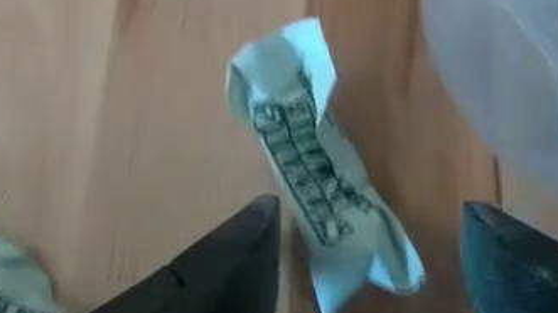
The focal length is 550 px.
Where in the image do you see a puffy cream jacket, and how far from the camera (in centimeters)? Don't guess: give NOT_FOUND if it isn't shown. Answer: NOT_FOUND
